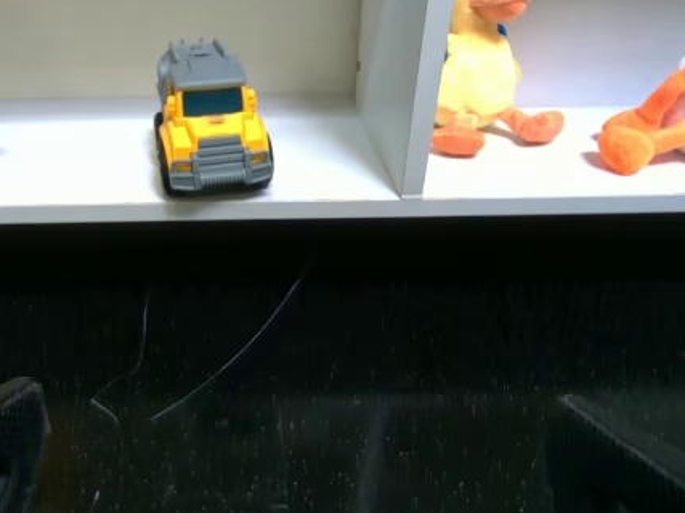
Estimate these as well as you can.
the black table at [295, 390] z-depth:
30 cm
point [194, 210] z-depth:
29 cm
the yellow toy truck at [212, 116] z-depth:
26 cm
